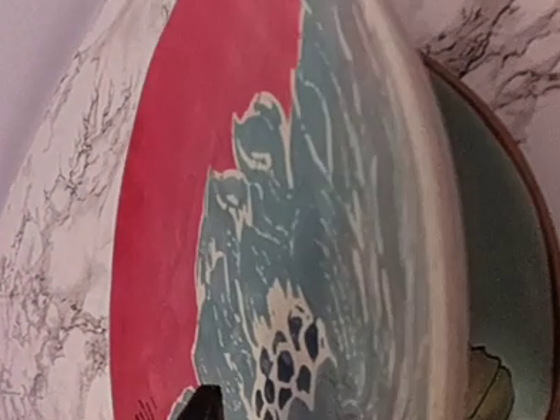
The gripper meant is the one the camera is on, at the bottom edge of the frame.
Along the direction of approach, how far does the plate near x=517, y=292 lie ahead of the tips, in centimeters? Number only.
0.7

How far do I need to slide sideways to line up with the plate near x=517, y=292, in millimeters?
right: 47

